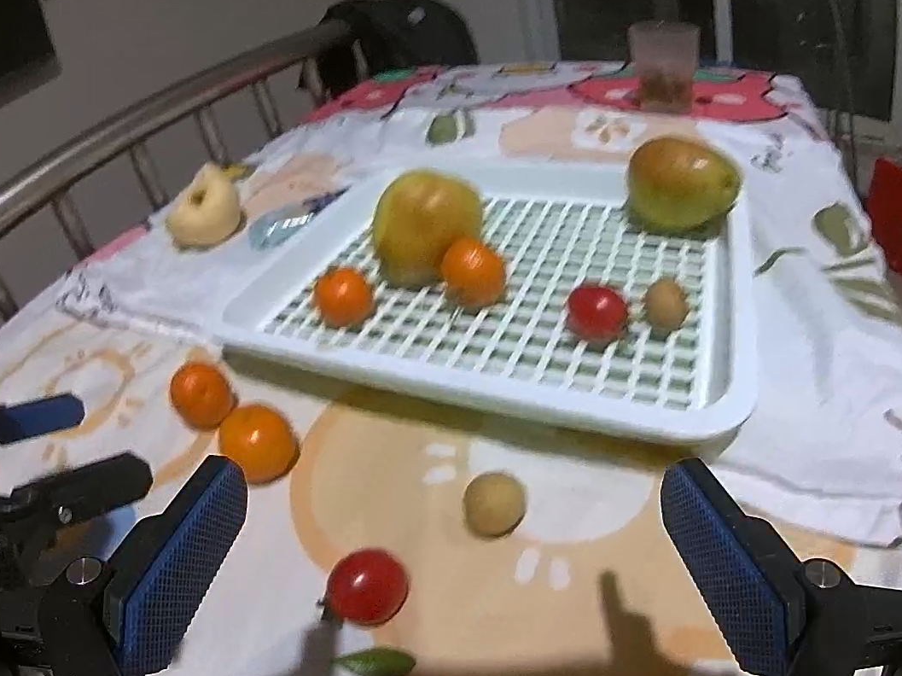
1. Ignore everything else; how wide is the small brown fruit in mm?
26
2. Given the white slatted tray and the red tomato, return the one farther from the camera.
white slatted tray
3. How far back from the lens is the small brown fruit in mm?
195
